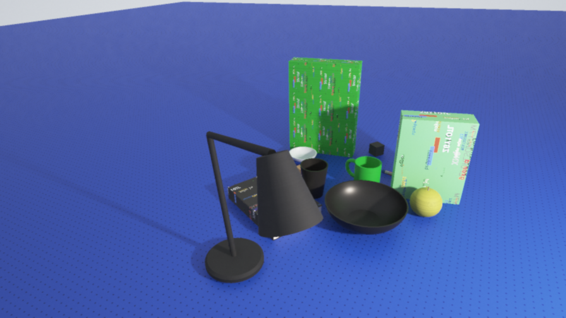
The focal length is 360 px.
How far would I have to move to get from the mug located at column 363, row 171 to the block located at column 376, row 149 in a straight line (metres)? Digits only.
0.218
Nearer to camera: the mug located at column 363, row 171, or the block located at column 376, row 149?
mug
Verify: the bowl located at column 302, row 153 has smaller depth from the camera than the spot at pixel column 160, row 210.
No.
